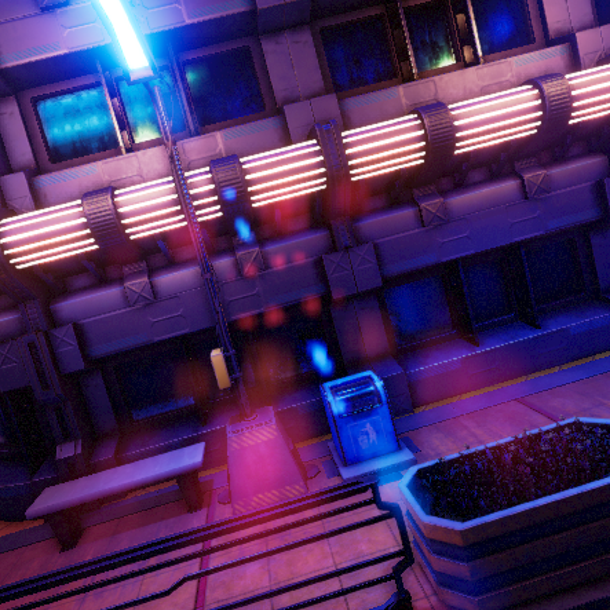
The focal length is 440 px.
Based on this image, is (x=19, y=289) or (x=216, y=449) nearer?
(x=19, y=289)

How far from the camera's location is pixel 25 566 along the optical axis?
5.99m

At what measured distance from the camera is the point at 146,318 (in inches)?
277

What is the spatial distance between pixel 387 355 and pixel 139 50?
610cm

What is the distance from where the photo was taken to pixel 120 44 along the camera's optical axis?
4712 millimetres

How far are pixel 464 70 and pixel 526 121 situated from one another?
4.71 ft

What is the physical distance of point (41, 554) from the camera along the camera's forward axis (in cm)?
619

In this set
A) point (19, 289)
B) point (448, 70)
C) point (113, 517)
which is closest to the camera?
point (19, 289)

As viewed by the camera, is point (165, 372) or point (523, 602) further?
point (165, 372)

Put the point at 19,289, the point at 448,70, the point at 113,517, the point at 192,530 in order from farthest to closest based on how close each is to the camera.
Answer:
the point at 448,70 → the point at 113,517 → the point at 19,289 → the point at 192,530

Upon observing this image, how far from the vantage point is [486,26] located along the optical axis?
8.00 meters

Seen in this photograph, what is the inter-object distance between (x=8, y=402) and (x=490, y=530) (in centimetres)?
718

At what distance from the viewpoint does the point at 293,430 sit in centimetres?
763

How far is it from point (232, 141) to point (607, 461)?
621 cm

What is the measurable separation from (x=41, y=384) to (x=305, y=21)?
7.27 meters

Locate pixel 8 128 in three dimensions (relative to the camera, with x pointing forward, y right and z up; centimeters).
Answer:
(676, -485, 289)

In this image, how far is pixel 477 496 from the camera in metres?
4.05

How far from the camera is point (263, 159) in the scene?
20.5ft

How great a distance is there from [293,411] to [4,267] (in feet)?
16.1

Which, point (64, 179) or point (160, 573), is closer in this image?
point (160, 573)

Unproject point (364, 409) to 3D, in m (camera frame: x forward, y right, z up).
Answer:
(6.31, 0.80, -1.45)

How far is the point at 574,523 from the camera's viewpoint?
3.81m

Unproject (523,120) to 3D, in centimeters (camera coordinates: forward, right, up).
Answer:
(672, 326, 279)
